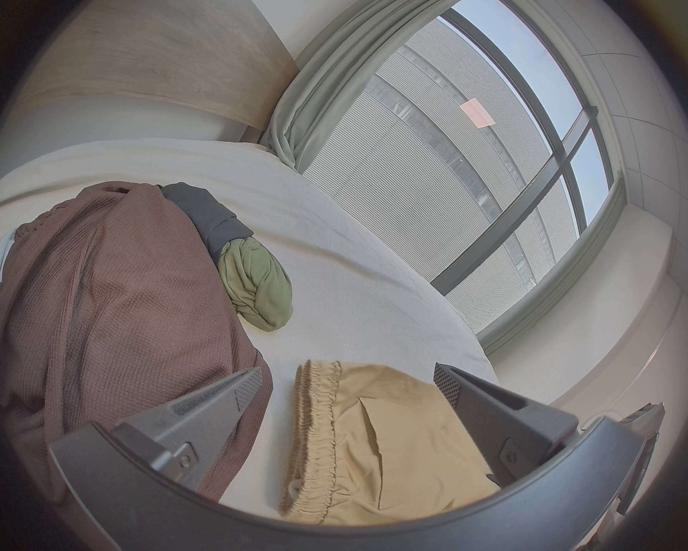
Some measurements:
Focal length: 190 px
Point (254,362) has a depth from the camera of 0.167 meters.
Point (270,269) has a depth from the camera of 0.232 meters.
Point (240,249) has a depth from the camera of 0.213 meters.
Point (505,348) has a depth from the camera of 1.394 meters.
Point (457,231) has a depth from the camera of 1.220 meters.
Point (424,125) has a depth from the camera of 0.903 meters.
